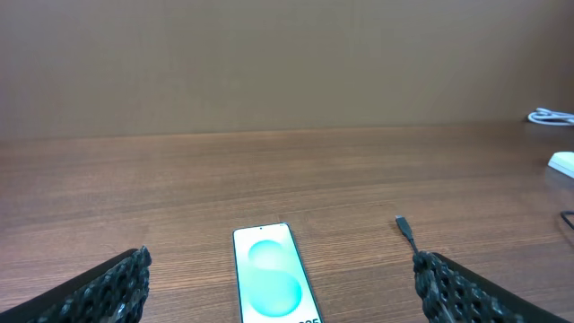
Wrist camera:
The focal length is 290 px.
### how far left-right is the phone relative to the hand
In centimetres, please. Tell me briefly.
Something like 1.3 cm left.

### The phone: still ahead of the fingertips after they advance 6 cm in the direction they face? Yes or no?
yes

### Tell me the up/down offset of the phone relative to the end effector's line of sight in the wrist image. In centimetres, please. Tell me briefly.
16.0 cm down in the tool frame.

